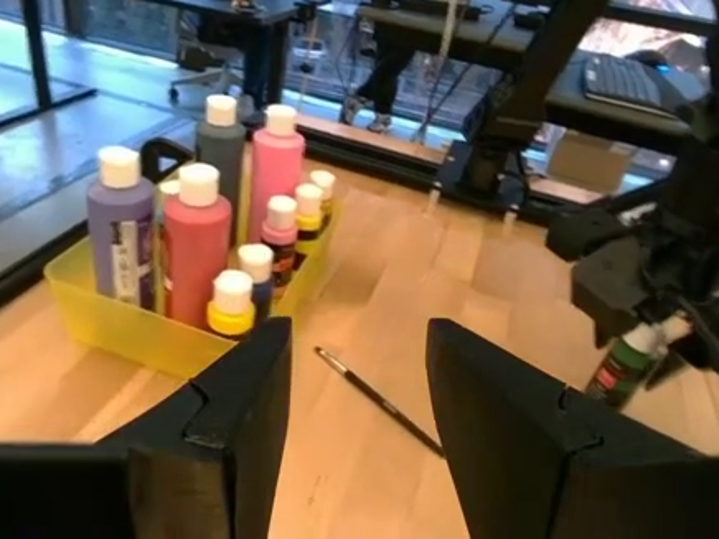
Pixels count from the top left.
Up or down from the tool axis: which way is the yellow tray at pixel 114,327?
The gripper should go down.
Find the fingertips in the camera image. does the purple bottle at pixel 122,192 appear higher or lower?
In the camera image, the purple bottle at pixel 122,192 appears higher than the fingertips.
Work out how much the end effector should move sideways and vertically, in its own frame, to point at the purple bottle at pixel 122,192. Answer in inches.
You'd move 5.8 inches left and 1.6 inches down.
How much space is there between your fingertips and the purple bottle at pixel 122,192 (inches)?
That's about 12.7 inches.
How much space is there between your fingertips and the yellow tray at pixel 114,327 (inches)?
That's about 13.8 inches.
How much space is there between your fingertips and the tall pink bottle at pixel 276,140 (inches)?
That's about 16.5 inches.
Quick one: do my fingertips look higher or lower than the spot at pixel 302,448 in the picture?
In the picture, the fingertips appear higher than the spot at pixel 302,448.
